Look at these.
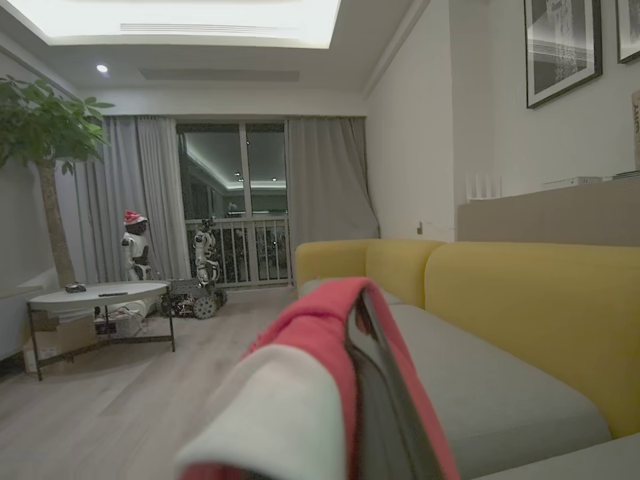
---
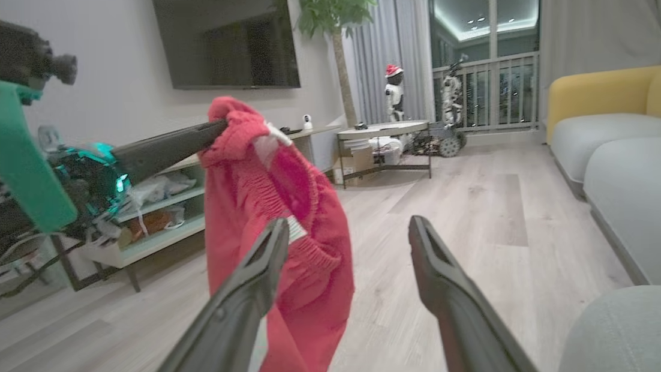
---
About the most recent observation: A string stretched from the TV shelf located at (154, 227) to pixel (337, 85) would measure two hundred forty-six centimetres.
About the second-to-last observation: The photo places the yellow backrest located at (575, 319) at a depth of eighty-three centimetres.
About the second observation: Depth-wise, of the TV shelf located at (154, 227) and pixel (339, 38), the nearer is the TV shelf located at (154, 227).
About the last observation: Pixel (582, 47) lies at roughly two hundred seventy-six centimetres from the camera.
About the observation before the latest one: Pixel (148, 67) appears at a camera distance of three hundred forty centimetres.
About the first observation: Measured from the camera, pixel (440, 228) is two hundred twenty-six centimetres away.
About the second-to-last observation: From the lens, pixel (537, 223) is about one hundred thirty-two centimetres away.
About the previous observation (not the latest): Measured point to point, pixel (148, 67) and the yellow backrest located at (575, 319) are four hundred centimetres apart.
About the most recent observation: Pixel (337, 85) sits three hundred forty-one centimetres from the camera.
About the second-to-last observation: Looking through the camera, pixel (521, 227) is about one hundred forty-two centimetres away.
